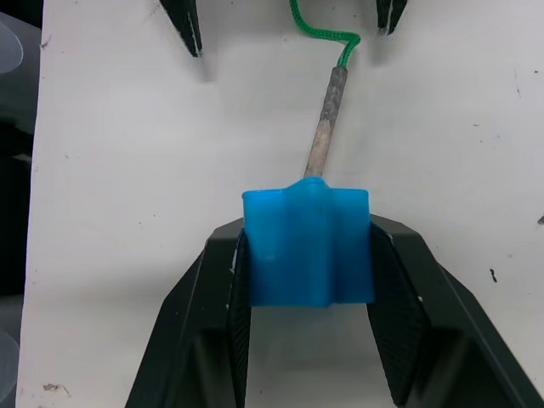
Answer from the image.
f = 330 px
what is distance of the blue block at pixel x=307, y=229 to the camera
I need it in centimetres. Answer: Approximately 7.8 centimetres.
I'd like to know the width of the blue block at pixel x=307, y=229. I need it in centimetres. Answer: Approximately 3.0 centimetres.
